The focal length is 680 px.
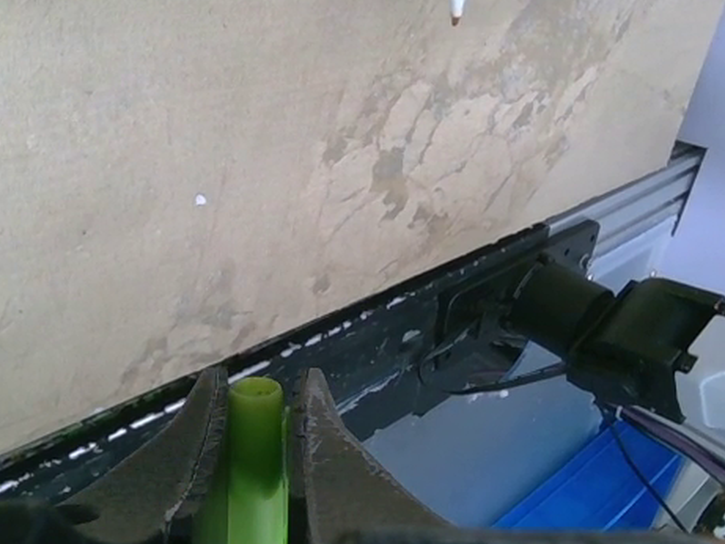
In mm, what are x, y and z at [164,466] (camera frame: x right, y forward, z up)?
(-26, 87, -26)

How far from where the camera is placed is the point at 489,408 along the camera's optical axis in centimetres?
63.0

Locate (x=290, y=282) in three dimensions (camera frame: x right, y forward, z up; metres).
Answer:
(-0.040, 0.369, -0.006)

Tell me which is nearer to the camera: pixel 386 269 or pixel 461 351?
pixel 386 269

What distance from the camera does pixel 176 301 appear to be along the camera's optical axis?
0.316m

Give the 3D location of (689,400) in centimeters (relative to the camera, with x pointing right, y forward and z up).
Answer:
(19.9, 43.0, -7.8)

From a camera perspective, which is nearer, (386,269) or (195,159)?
(195,159)

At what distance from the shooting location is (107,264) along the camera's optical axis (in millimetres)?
279

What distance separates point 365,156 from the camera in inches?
14.39

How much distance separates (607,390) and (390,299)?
6.37 inches

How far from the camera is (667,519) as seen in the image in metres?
0.968

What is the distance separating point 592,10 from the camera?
45.9 centimetres

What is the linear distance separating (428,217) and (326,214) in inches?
3.60

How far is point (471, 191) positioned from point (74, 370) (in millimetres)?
275

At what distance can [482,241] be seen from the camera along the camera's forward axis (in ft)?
1.630

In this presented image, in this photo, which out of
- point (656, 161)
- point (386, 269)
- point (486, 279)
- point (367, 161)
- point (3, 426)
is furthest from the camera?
point (656, 161)

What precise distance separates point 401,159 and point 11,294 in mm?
221

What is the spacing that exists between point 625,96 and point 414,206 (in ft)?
0.791

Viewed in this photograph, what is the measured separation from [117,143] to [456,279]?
0.931 feet

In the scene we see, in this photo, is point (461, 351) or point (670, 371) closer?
point (670, 371)

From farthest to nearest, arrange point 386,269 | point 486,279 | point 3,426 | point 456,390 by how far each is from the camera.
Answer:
1. point 456,390
2. point 486,279
3. point 386,269
4. point 3,426

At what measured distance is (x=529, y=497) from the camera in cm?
81.5

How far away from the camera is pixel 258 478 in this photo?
0.119m
